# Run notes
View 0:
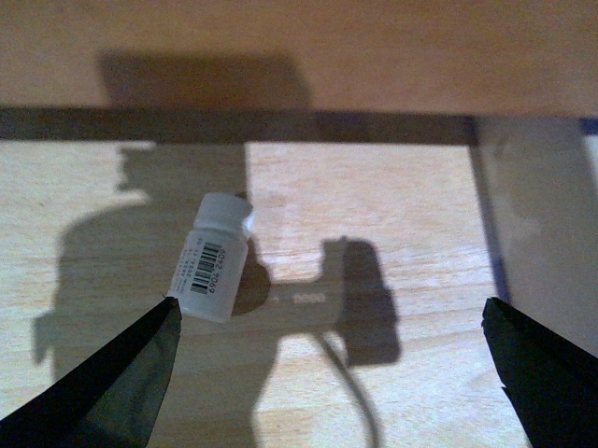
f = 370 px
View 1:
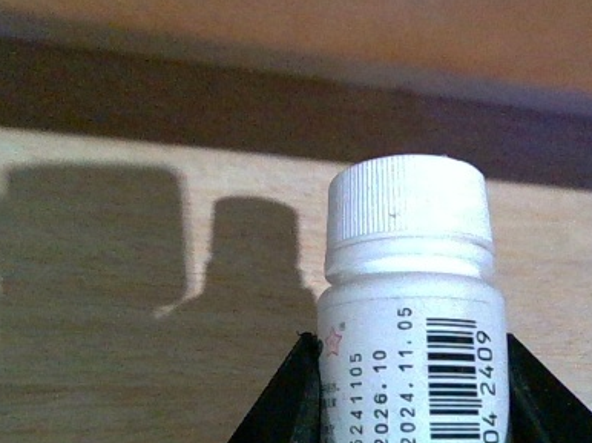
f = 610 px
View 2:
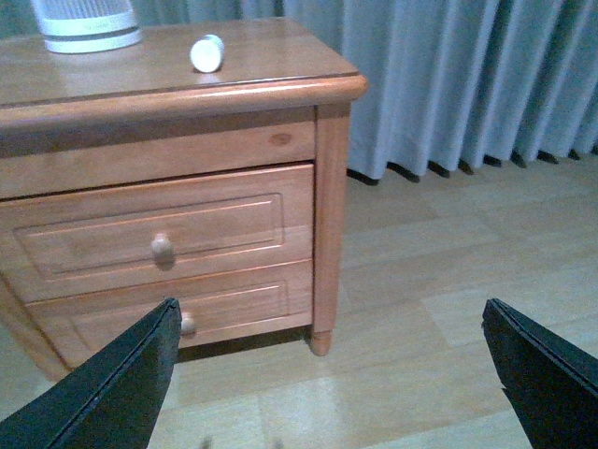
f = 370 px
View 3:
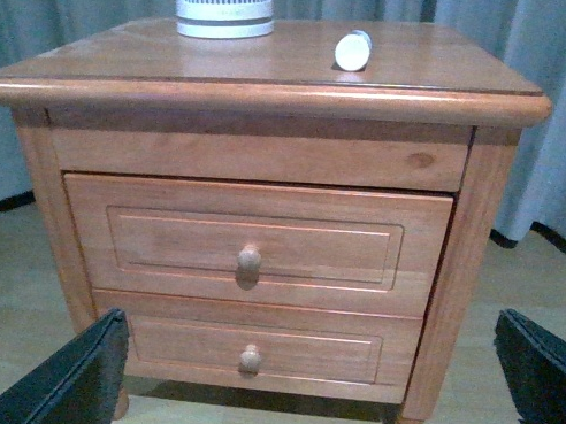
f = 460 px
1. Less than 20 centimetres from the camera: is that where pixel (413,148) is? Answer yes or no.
no
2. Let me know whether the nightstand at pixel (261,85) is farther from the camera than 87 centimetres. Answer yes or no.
no
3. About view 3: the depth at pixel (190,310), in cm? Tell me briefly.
Maybe 51.6 centimetres.
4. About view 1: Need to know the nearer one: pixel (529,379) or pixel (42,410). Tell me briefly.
The closer one is pixel (529,379).
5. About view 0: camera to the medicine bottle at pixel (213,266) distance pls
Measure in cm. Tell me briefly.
It's 15.8 centimetres away.
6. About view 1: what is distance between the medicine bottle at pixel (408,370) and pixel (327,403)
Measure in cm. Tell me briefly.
Approximately 1.3 centimetres.
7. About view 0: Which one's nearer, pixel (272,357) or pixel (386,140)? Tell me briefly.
Closer: pixel (272,357)
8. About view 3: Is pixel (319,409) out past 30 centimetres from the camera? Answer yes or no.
yes
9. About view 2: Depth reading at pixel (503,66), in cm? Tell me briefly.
The camera is 97.9 centimetres from pixel (503,66).
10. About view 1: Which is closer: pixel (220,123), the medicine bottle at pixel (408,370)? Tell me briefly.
The medicine bottle at pixel (408,370).
